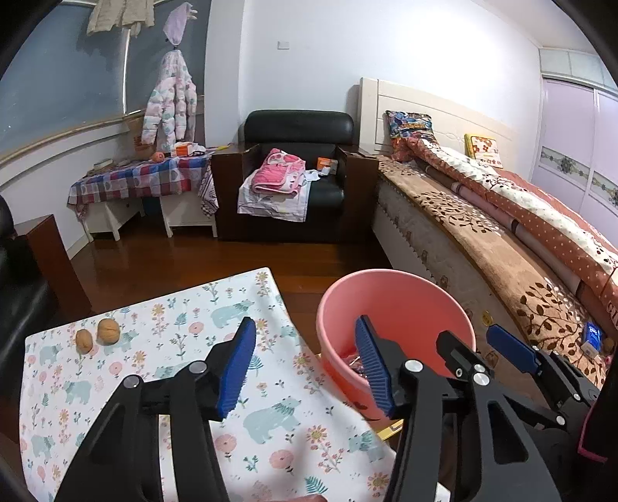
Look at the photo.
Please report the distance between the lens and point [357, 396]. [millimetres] Close to 238 millimetres.
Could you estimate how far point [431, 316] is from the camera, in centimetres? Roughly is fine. It's roughly 35 centimetres from the lens.
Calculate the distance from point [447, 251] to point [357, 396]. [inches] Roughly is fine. The distance is about 23 inches.
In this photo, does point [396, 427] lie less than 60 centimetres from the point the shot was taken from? yes
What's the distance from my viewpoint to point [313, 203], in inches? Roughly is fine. Around 49 inches.
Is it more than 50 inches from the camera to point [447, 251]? no
